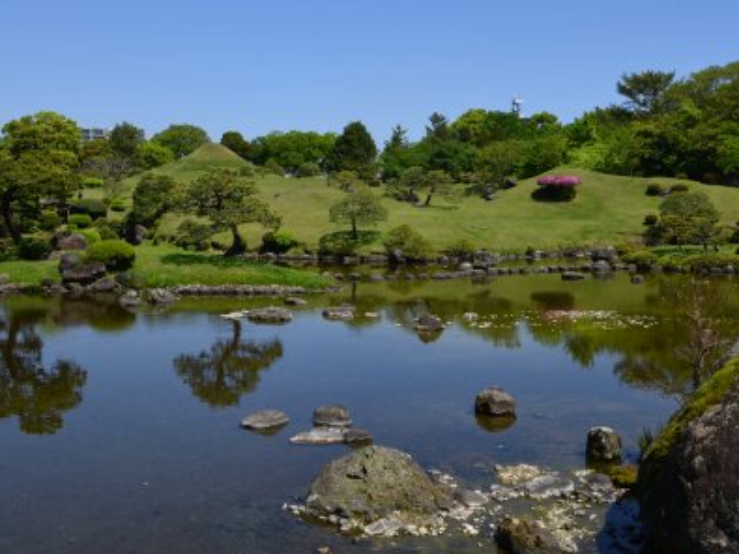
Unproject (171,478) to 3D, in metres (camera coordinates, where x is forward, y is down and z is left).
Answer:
(17.40, 4.38, 4.33)

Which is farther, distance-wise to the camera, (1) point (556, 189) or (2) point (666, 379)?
(1) point (556, 189)

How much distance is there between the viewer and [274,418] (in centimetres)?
2125

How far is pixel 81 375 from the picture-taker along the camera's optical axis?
26.4 metres

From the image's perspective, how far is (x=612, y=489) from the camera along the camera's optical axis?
16866mm

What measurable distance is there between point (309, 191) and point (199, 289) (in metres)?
36.3

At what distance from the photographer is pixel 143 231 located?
65.1 m

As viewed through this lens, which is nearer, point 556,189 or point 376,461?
point 376,461

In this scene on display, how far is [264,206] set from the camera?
5047 centimetres

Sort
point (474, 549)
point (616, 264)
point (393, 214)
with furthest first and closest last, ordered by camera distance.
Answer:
point (393, 214)
point (616, 264)
point (474, 549)

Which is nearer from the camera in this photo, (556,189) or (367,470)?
(367,470)

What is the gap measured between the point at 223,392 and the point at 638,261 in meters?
42.0

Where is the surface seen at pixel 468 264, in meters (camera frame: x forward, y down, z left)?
(57.89, -0.90, -7.14)

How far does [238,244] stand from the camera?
54.0m

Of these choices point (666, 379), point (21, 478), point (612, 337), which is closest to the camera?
point (21, 478)

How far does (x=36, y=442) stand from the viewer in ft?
64.8

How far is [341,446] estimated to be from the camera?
64.7 ft

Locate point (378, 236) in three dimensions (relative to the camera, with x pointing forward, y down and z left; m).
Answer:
(63.95, -3.25, -0.73)

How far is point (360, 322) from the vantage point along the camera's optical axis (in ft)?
121

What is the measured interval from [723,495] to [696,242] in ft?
185

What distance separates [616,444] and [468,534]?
5.83m

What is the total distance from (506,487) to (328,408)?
6.11 metres

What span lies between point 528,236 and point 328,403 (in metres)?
47.1
